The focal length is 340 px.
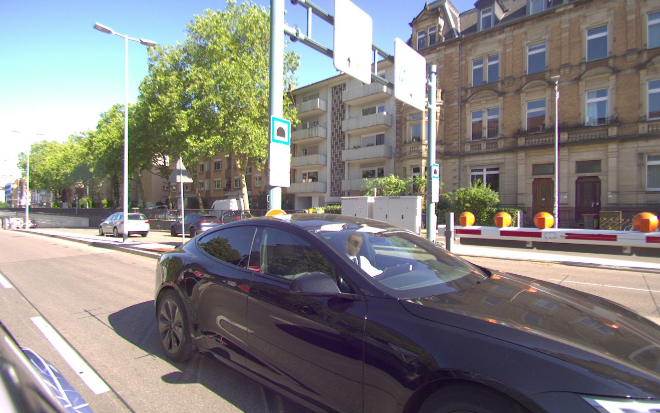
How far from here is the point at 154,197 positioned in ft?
222

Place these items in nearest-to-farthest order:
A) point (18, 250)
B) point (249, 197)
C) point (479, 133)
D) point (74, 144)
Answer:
point (18, 250)
point (479, 133)
point (249, 197)
point (74, 144)

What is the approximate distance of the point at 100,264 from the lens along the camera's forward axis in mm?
9055

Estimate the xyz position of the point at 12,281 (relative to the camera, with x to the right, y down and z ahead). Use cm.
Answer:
(-648, 152, 712)

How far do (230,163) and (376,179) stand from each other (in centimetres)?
2723

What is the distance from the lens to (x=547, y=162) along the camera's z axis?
75.2 feet

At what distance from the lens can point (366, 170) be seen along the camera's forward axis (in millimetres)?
35960

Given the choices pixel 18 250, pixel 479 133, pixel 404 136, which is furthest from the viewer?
pixel 404 136

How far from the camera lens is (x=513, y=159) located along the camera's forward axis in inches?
947

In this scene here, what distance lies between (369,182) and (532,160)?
40.9 ft

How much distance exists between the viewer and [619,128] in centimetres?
2029

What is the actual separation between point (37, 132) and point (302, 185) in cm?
2495

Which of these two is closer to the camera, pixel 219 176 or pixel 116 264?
pixel 116 264

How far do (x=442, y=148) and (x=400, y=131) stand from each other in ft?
14.0

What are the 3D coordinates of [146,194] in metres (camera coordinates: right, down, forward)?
(-35.70, -2.04, 68.57)

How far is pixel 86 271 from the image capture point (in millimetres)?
8163

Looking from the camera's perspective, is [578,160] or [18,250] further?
[578,160]

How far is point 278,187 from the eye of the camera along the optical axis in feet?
134

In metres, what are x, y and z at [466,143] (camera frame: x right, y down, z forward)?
(10.83, -4.56, 26.17)

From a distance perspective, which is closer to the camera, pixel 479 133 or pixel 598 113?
pixel 598 113

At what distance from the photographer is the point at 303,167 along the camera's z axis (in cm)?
3812

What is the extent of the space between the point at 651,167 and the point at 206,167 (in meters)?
50.0

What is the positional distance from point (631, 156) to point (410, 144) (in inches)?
524
